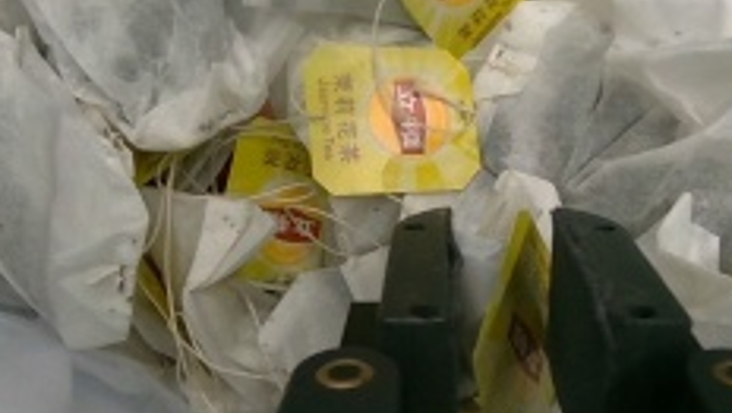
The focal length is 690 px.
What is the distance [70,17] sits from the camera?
0.395 ft

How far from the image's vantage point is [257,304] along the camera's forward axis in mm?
117

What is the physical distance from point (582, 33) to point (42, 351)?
145mm

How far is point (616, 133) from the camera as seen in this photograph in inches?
4.74

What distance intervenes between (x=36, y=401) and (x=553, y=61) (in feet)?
0.468

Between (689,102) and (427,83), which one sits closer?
(689,102)

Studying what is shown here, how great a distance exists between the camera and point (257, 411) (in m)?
0.115

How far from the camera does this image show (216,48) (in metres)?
0.124

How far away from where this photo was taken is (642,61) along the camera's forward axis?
110 mm

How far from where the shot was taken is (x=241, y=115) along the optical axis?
12.4 centimetres

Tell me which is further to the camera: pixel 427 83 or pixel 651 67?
pixel 427 83

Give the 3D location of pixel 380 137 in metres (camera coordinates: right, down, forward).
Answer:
(0.003, -0.013, 0.126)

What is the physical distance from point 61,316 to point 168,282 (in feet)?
0.062

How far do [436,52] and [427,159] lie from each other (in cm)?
2.2

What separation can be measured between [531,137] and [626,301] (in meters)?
0.063

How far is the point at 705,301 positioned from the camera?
89mm

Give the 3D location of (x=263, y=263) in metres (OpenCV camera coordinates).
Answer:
(-0.017, 0.010, 0.121)

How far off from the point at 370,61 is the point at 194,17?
0.104 feet

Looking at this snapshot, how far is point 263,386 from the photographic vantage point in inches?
4.46

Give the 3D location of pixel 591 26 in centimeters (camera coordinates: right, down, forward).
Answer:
(4.3, -3.4, 12.7)
